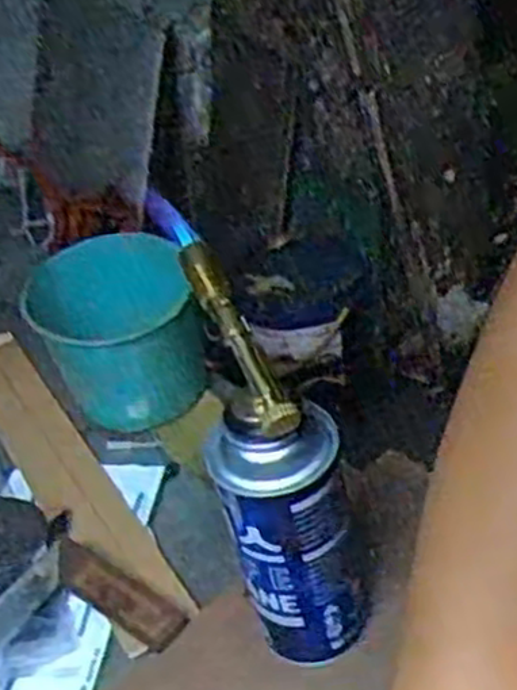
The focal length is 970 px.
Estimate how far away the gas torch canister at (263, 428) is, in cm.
52.9
